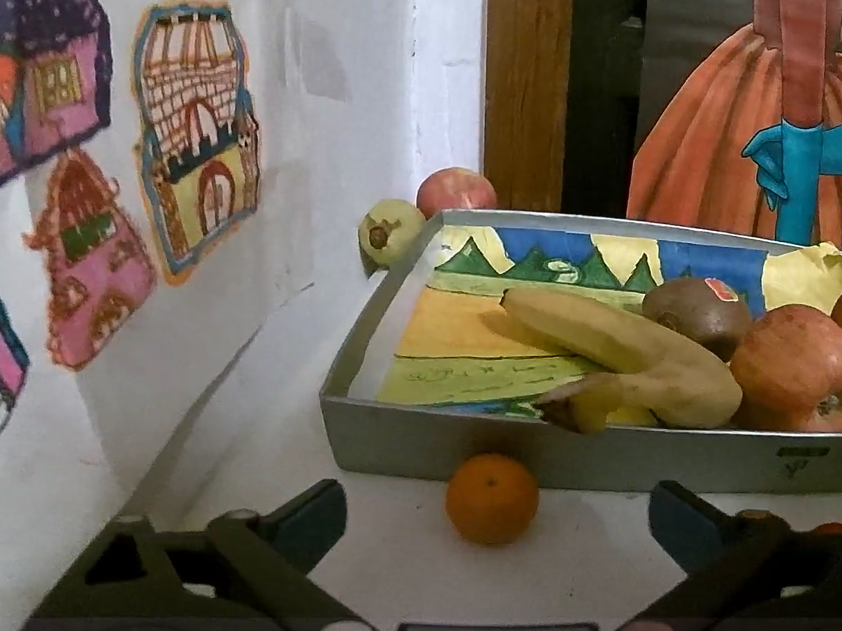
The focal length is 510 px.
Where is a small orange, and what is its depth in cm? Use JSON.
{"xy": [491, 498], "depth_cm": 15.7}
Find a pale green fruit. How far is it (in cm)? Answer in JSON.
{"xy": [389, 232], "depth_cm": 33.8}
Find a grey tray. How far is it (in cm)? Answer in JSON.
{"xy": [632, 456], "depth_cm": 17.3}
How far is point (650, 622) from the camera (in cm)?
6.1
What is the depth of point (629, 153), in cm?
63.0
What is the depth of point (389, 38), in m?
0.338
